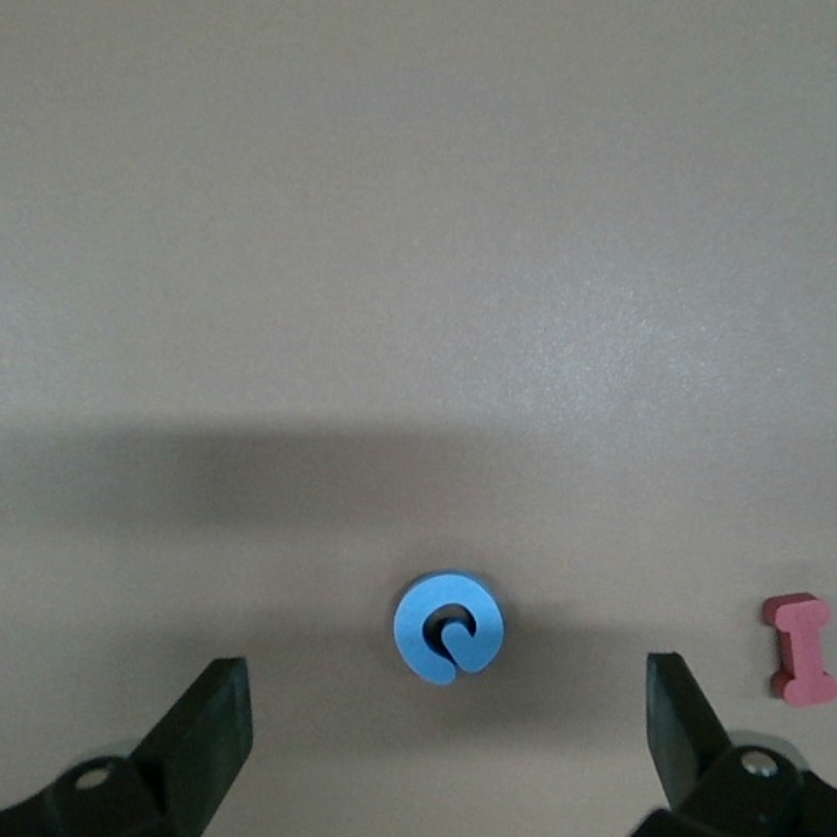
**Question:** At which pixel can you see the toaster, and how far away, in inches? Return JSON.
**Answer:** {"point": null, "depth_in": null}

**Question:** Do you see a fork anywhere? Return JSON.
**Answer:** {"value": false}

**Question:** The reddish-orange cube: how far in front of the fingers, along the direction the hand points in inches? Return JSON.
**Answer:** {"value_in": null}

**Question:** Give a pixel on the blue curled letter, and its distance along the optical axis in inches. Return JSON.
**Answer:** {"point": [450, 628], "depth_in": 7.8}

